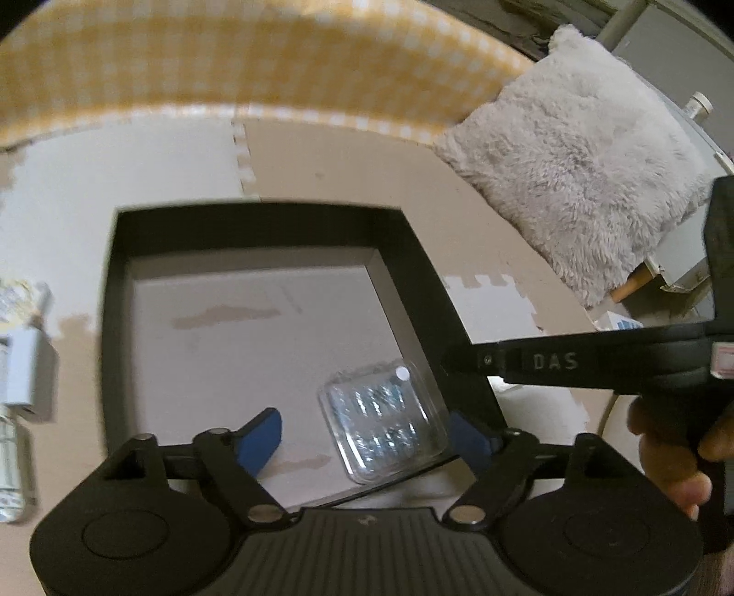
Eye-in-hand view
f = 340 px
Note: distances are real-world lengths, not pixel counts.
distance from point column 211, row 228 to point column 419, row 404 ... 0.18m
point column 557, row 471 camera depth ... 0.08m
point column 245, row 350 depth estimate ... 0.21m
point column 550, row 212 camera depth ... 0.40m
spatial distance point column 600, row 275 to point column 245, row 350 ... 0.48m
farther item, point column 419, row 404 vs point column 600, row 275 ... point column 600, row 275
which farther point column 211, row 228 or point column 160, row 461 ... point column 211, row 228
